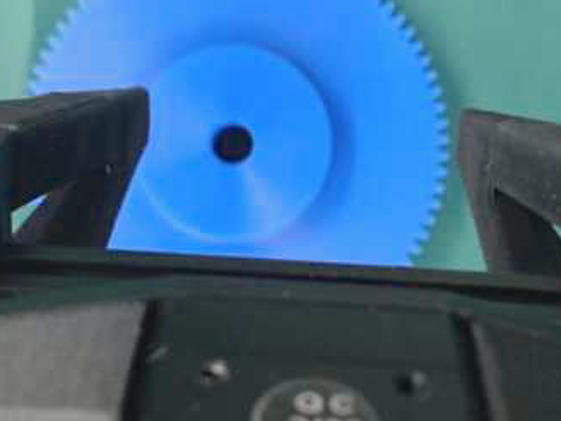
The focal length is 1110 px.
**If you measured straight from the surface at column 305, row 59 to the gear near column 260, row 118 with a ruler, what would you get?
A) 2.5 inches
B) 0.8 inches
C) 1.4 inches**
B

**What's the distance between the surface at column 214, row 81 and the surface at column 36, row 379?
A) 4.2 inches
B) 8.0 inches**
B

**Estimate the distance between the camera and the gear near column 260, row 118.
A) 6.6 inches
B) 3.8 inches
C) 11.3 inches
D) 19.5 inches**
C

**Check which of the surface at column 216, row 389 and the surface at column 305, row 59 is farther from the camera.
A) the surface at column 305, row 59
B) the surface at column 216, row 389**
A

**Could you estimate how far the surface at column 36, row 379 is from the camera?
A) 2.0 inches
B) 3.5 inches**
B

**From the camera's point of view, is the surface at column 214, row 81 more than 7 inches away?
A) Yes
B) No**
A

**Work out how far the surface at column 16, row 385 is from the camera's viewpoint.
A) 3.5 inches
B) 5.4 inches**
A

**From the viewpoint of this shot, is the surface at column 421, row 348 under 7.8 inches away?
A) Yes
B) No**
A

